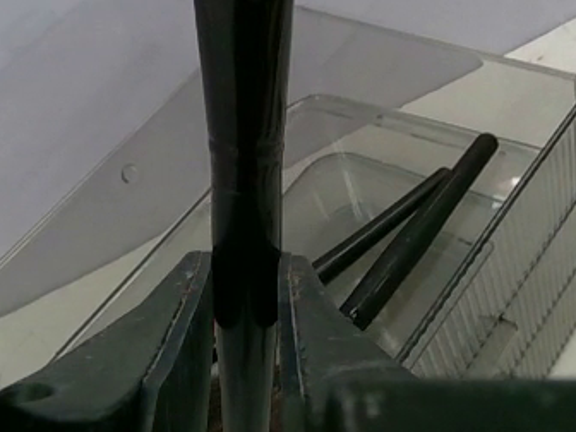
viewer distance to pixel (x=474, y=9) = 19.0 inches
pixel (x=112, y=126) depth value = 17.1 inches
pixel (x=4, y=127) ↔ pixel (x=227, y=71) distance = 13.6 inches
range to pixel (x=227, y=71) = 4.2 inches
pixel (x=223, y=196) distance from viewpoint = 4.8 inches
